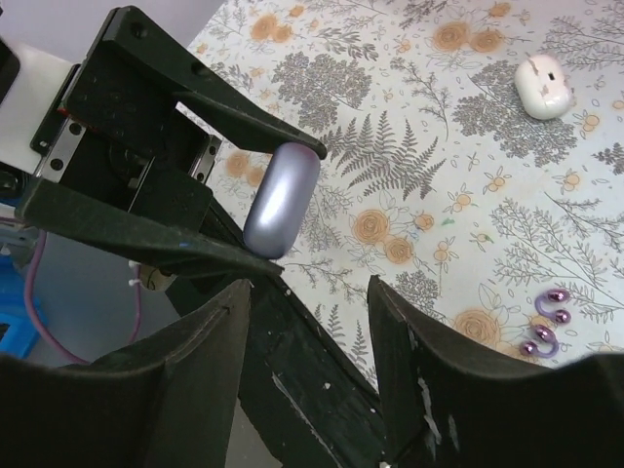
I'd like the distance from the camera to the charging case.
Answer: 352 millimeters
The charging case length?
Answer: 64 millimeters
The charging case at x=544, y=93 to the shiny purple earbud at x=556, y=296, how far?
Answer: 187 millimeters
